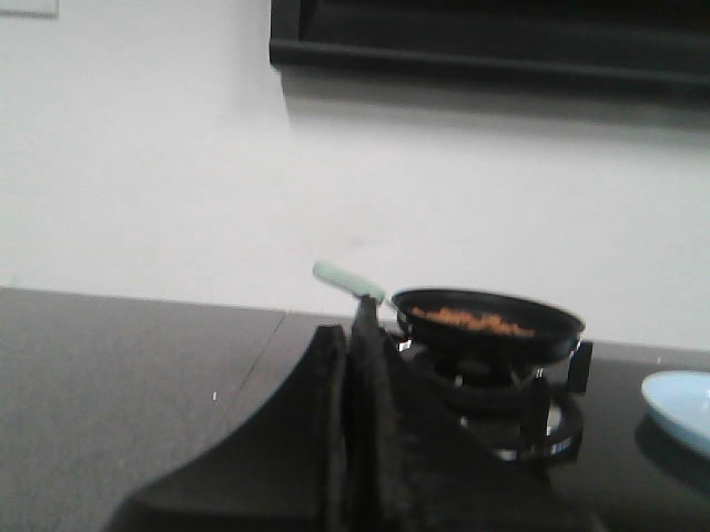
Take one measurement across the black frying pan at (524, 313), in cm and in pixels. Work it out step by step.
Physical span ≈ 14.4 cm
Opposite edges: (397, 312), (578, 342)
Span in pixels = sqrt((578 - 397)^2 + (342 - 312)^2) = 183 px
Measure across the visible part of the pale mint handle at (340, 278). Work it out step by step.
Physical span ≈ 6.3 cm
Opposite edges: (313, 266), (384, 298)
Span in pixels = sqrt((384 - 313)^2 + (298 - 266)^2) = 78 px
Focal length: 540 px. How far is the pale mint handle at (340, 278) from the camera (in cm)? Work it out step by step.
Distance = focal length * physical span / span in pixels = 540 * 6.3 / 78 = 43.6 cm
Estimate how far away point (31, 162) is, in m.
0.743
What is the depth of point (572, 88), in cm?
66.4
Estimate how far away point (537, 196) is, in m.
0.730
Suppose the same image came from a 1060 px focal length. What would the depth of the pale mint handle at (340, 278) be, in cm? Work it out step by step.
Distance = focal length * physical span / span in pixels = 1060 * 6.3 / 78 = 85.6 cm
